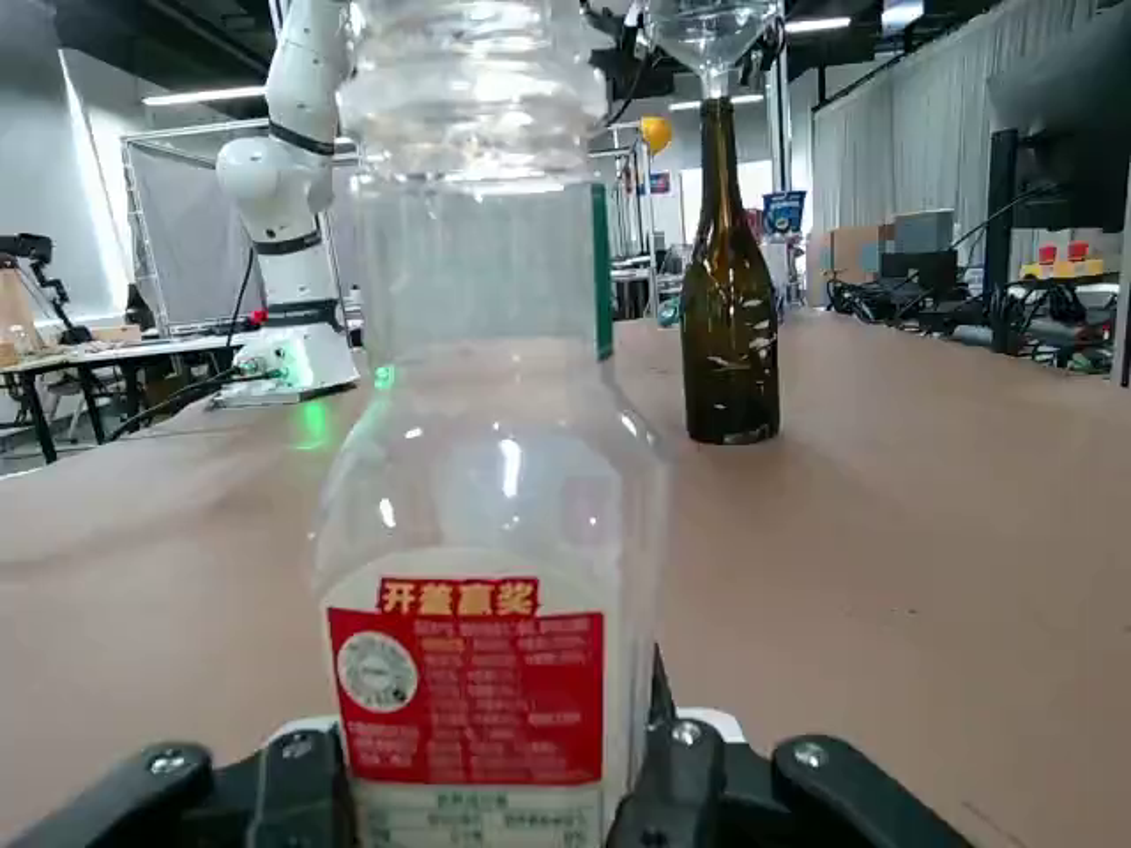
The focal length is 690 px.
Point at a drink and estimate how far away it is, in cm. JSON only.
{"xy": [728, 325], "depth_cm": 59.6}
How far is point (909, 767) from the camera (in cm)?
22.8
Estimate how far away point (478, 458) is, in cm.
10.1
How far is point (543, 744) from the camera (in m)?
0.10
